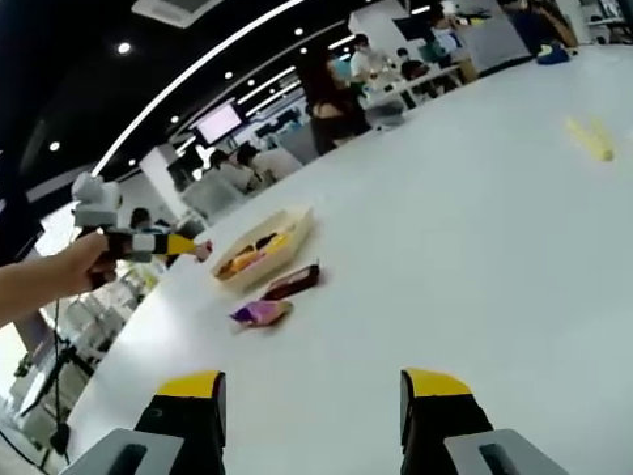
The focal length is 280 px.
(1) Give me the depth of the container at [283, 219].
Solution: 55.2 cm.
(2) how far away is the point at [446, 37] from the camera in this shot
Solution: 326.4 cm.
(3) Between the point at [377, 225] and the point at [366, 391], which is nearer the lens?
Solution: The point at [366, 391].
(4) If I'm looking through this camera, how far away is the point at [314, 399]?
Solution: 17.8 cm.
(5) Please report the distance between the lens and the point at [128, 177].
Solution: 464.0 cm.
